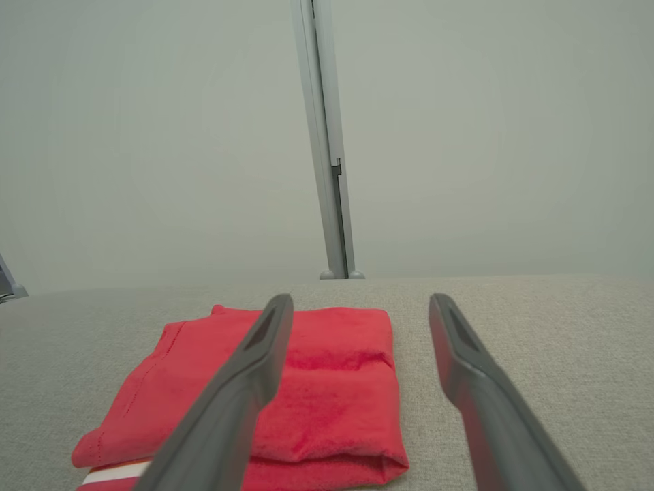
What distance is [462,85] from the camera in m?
0.632

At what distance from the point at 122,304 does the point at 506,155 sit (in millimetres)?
715

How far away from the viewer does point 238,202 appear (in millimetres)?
822

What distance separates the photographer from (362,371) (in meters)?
0.239

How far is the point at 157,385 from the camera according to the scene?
250 millimetres

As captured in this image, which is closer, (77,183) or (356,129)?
(356,129)

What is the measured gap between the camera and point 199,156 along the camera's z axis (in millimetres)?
800

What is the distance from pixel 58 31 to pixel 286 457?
3.227 ft

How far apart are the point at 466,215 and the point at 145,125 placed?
0.741m

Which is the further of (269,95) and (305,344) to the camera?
(269,95)

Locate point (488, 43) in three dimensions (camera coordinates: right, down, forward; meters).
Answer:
(0.288, -0.362, 0.601)

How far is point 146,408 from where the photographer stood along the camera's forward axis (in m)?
0.228

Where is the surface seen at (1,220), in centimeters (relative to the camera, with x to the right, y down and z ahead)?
(-90.0, -6.8, 97.1)

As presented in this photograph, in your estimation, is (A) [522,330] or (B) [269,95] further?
(B) [269,95]

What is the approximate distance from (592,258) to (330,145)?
24.27 inches

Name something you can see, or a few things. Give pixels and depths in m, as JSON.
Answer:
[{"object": "folded garment", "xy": [334, 382], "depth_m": 0.219}]

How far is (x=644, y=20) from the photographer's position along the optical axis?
0.529m

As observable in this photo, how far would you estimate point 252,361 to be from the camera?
3.09 inches
